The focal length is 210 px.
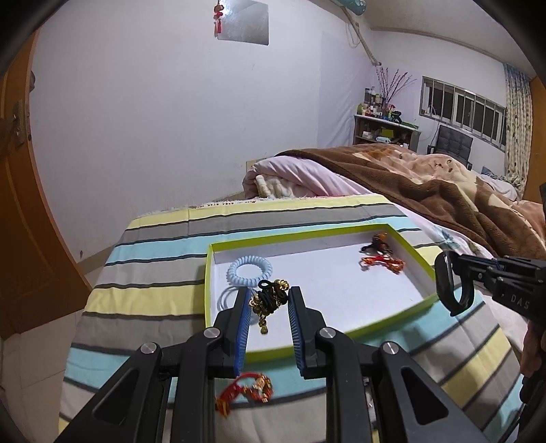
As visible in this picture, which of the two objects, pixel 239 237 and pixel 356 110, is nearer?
pixel 239 237

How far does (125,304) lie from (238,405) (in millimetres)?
183

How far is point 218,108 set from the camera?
3.515 feet

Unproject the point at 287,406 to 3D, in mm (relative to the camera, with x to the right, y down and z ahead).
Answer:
(14, 144, 135)

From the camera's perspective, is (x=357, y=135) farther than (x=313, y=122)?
Yes

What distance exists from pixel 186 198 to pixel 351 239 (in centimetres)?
116.3

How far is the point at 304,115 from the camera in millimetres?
1522

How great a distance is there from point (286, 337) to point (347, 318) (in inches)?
2.80

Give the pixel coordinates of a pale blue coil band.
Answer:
(249, 271)

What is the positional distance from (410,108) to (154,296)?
2.882 meters

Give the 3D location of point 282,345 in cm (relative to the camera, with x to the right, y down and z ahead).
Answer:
(1.1, 10.4, 18.5)

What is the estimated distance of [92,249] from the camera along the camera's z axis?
3.037ft

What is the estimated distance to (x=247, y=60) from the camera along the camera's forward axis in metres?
0.984

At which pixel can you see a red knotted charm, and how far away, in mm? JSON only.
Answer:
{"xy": [249, 393], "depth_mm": 143}

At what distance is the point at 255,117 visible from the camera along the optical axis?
49.62 inches

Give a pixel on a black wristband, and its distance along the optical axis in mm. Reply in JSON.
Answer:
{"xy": [447, 283], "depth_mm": 129}

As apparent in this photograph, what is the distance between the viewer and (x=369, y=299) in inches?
8.97

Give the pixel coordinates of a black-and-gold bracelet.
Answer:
(270, 300)

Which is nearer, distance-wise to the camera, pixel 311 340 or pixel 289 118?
pixel 311 340

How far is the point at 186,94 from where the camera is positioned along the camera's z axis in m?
0.903

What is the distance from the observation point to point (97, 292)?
21.7cm
